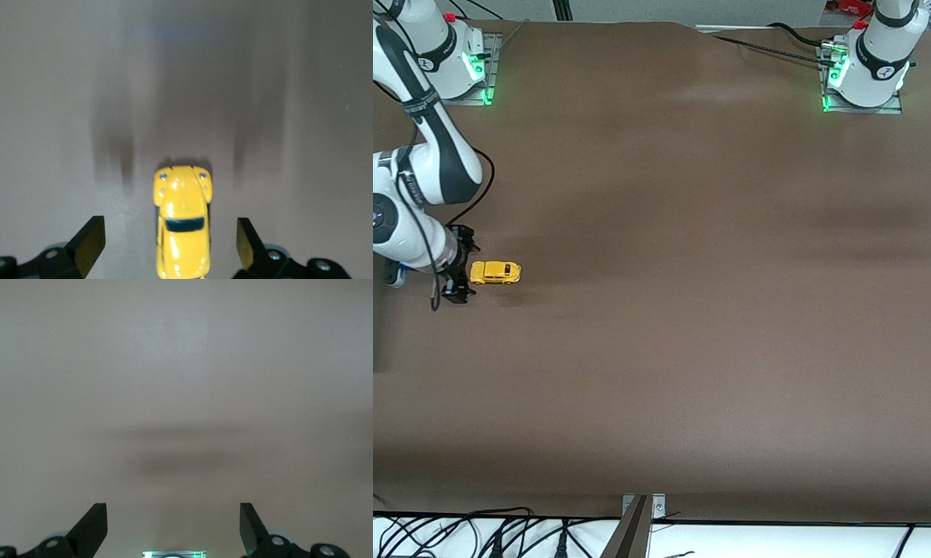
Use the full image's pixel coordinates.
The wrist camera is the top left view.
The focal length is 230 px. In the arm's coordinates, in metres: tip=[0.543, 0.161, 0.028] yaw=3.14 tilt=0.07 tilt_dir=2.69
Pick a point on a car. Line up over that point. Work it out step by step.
Car: at (181, 230)
Going straight down, the gripper lands at: (172, 218)
Offset right in the picture ≈ 0.006 m
Offset up in the picture ≈ -0.009 m
Picture right, in the arm's axes = (cos(yaw), sin(yaw)) = (cos(3.14), sin(3.14)) = (-1.000, 0.002)
Picture up, in the arm's axes = (-sin(yaw), cos(yaw)) = (-0.002, -1.000)
Move = offset right × picture right + offset up × picture up = 0.006 × (-1.000, 0.002) + (-0.009) × (-0.002, -1.000) = (-0.006, 0.009) m
Goal = tip + move = (0.543, 0.161) + (-0.006, 0.009) = (0.537, 0.170) m
Distance to move = √((-0.006)² + 0.009²) = 0.011 m
Already lined up (within 0.02 m)? 0.011 < 0.02, so yes
